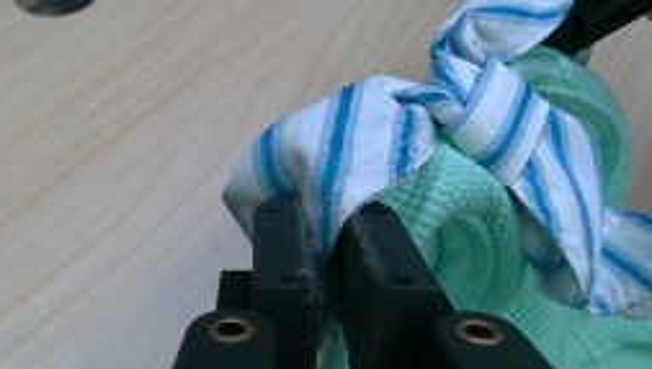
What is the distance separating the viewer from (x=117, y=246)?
8.77 inches

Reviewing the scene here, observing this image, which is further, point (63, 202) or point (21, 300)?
point (63, 202)

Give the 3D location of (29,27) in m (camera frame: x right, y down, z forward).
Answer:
(-0.167, -0.089, 0.303)

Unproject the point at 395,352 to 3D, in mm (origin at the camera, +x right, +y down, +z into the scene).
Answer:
(9, 22, 73)

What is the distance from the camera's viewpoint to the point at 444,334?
6.8 cm

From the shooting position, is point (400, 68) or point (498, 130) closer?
point (498, 130)

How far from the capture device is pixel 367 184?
0.093m

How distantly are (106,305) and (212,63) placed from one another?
15.1cm

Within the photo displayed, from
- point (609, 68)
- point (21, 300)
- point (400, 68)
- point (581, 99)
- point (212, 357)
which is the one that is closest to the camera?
point (212, 357)

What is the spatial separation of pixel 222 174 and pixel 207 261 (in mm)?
47

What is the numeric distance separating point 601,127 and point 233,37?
0.729ft

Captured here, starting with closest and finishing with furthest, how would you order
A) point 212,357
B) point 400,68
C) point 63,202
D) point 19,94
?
point 212,357 < point 63,202 < point 19,94 < point 400,68

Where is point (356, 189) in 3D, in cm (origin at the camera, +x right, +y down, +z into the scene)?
(0.5, 0.1, 9.2)

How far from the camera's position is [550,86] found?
0.145 m

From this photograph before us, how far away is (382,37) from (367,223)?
0.267 m

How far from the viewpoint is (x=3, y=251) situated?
8.43 inches

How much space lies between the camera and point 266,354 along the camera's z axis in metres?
0.065

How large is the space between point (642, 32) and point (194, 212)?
31.1 centimetres

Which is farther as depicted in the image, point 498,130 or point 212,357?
point 498,130

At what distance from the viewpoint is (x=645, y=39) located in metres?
0.373

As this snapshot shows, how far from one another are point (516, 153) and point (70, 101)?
23.3 cm

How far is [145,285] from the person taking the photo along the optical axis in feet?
0.703

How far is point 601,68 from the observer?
0.349 m
